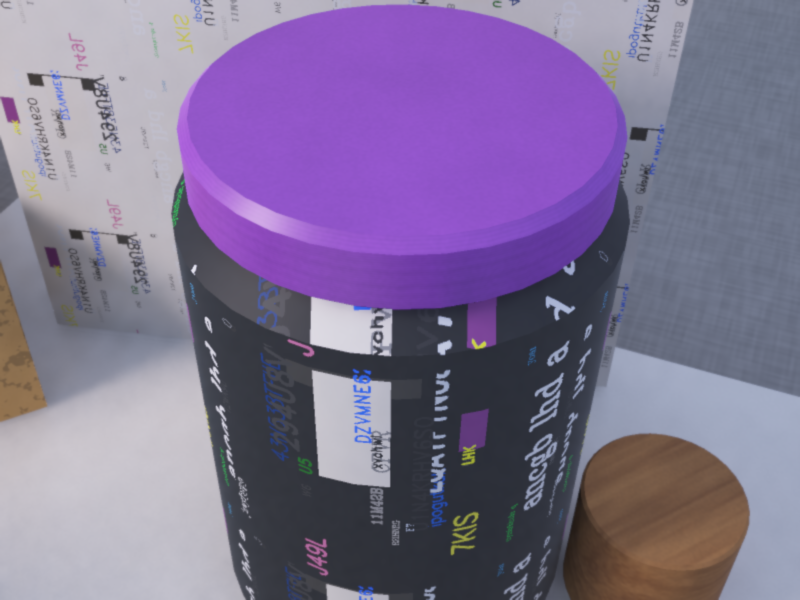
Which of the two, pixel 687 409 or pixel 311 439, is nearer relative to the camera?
pixel 311 439

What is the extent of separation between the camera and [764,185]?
0.388 metres

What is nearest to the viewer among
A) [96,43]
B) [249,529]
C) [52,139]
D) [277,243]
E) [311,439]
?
[277,243]

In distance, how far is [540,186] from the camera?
15.9cm

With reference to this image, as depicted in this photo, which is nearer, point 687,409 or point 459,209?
point 459,209

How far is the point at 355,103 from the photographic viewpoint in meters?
0.177

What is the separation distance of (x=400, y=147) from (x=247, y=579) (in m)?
0.119

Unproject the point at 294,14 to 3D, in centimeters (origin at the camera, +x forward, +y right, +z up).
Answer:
(23.8, -2.5, 6.8)

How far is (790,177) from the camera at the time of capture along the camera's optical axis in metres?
0.392

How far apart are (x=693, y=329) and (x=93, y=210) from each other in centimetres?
19.2

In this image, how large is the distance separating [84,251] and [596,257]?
18.1 cm

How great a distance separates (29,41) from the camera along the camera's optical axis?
10.01 inches

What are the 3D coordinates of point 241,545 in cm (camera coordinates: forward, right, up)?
(22.6, -3.6, -5.5)

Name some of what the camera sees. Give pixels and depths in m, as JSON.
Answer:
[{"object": "cylinder", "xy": [654, 522], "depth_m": 0.229}]

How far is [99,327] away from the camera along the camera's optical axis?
1.059ft

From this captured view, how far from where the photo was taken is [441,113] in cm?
17.5

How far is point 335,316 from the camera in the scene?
16.0 centimetres

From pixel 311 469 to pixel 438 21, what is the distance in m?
0.091
